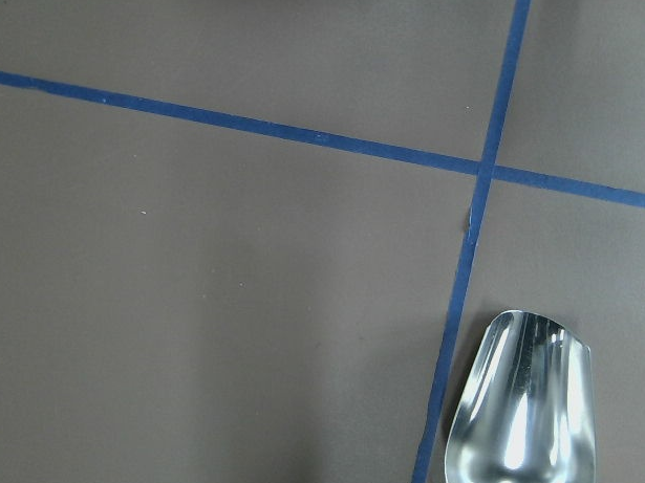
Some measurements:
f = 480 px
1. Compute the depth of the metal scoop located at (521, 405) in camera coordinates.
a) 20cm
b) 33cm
b
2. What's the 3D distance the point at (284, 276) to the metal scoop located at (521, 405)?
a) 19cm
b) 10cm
a
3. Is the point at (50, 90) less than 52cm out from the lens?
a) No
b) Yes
b
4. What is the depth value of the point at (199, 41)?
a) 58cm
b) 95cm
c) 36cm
c
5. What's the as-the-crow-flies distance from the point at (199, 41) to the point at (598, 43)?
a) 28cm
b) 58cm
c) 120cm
a
